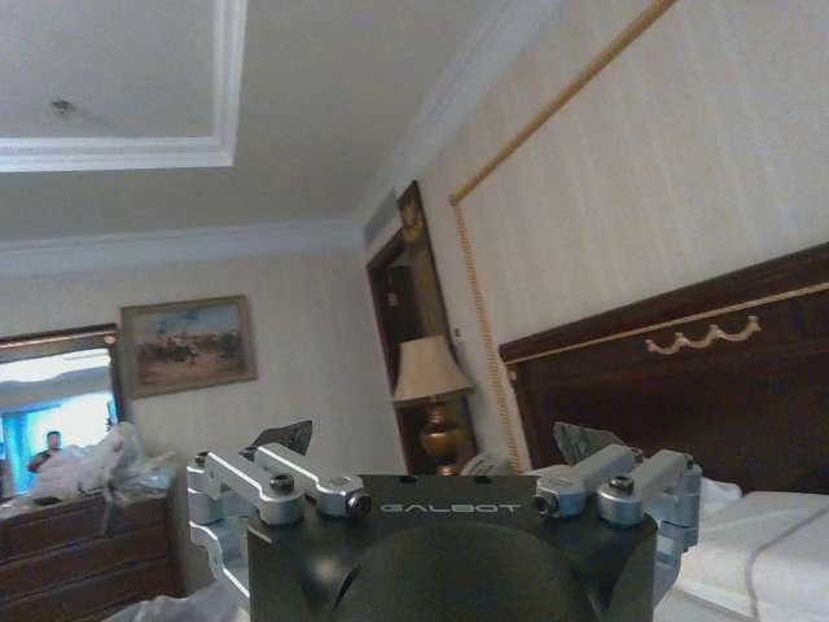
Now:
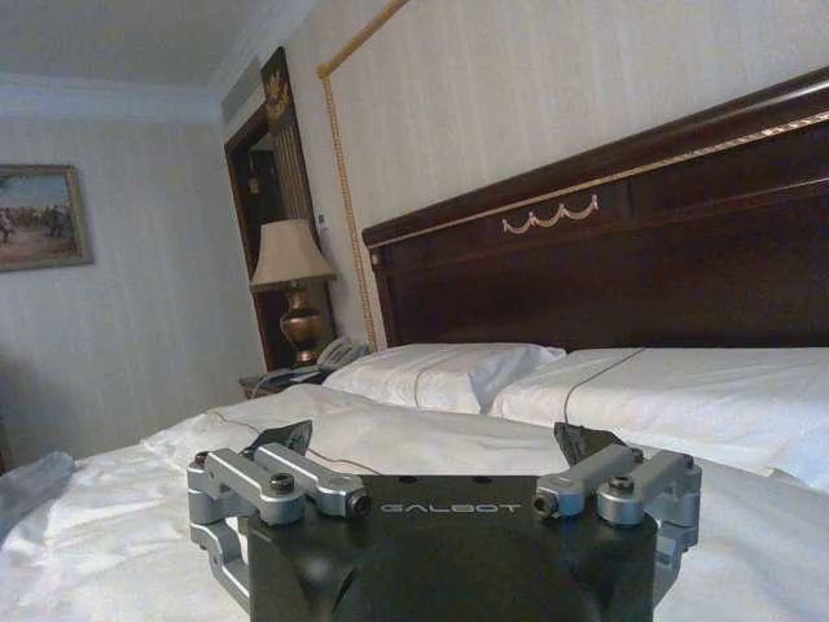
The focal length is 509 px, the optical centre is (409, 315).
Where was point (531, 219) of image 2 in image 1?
[680, 340]
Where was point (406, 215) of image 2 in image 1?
[542, 333]
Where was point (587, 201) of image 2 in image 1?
[745, 322]
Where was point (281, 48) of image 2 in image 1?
[415, 181]
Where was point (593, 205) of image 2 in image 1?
[754, 326]
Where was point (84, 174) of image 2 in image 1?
[252, 302]
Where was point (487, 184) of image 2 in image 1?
[627, 302]
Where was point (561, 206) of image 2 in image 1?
[714, 327]
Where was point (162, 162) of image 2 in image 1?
[314, 286]
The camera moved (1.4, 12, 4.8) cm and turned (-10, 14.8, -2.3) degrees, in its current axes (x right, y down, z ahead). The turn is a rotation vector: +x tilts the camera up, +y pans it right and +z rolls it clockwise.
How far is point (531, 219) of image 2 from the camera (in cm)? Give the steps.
Match in image 1: (680, 340)
Lens distortion: small
Corrected for the turn = (680, 340) rotated by (10, -14.8, 2.3) degrees = (530, 260)
Disparity in y = 260 - 219 = 41 px
Pixels from centre = 260 - 315 = -55 px
Depth = (focal length * move down - pixels from centre * move ahead) / disparity = (509 * 12 - (-55) * 4.8) / 41 = (6108 - (-264)) / 41 = 6372 / 41 = 155.4 cm
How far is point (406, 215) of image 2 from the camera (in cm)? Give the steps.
Match in image 1: (542, 333)
Lens distortion: small
Corrected for the turn = (542, 333) rotated by (10, -14.8, 2.3) degrees = (409, 247)
Disparity in y = 247 - 215 = 32 px
Pixels from centre = 247 - 315 = -68 px
Depth = (focal length * move down - pixels from centre * move ahead) / disparity = (509 * 12 - (-68) * 4.8) / 32 = (6108 - (-326.4)) / 32 = 6434.4 / 32 = 201.1 cm
